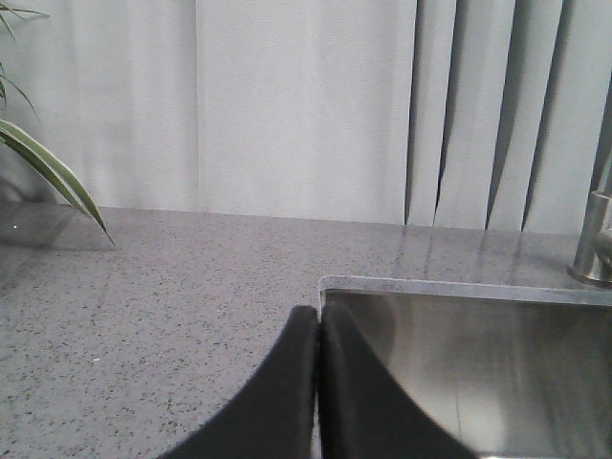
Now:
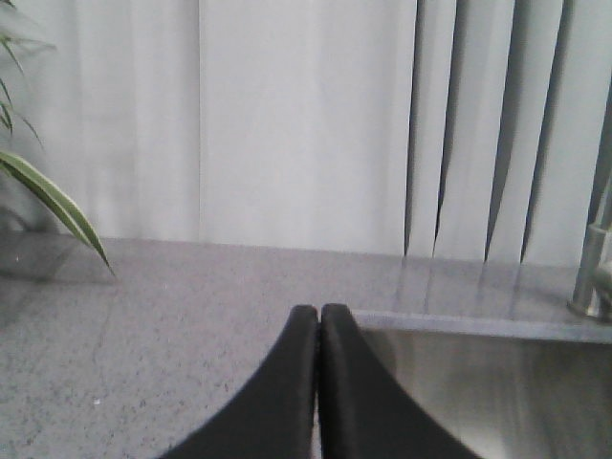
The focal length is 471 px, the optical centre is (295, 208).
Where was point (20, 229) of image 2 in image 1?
[17, 198]
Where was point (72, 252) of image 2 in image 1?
[70, 221]
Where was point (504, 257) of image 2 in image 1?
[505, 226]
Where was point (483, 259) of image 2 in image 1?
[483, 228]
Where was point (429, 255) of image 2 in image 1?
[430, 224]
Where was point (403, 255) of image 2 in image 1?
[403, 224]
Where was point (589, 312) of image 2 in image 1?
[590, 276]
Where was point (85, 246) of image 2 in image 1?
[83, 215]
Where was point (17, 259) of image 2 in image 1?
[15, 228]
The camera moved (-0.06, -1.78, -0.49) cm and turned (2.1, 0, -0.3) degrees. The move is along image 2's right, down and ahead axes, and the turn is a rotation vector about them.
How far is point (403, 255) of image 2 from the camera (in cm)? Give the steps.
Same point in image 1: (403, 224)
Lens distortion: small
Corrected for the turn = (403, 224) rotated by (-2.1, 0, 0.3) degrees = (403, 242)
Parallax in y = 242 - 255 = -13 px
Pixels from centre = 242 - 208 = 34 px
Depth = (focal length × move down - pixels from centre × move ahead) / parallax = (471 × (-1.78) - 34 × (-0.49)) / (-13) = (-838.38 - (-16.66)) / (-13) = -821.72 / (-13) = 63.2 cm
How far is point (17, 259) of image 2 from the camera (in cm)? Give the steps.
Same point in image 1: (15, 228)
Lens distortion: small
Corrected for the turn = (15, 228) rotated by (-2.1, 0, 0.3) degrees = (14, 244)
Parallax in y = 244 - 259 = -15 px
Pixels from centre = 244 - 208 = 36 px
Depth = (focal length × move down - pixels from centre × move ahead) / parallax = (471 × (-1.78) - 36 × (-0.49)) / (-15) = (-838.38 - (-17.64)) / (-15) = -820.74 / (-15) = 54.7 cm
